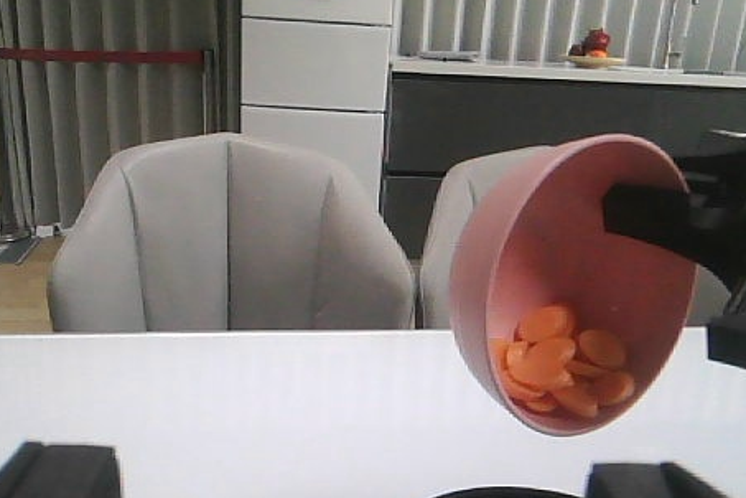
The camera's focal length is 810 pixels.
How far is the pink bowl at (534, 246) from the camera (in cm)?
35.0
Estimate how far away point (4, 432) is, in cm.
66.5
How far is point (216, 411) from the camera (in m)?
0.723
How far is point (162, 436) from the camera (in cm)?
67.6
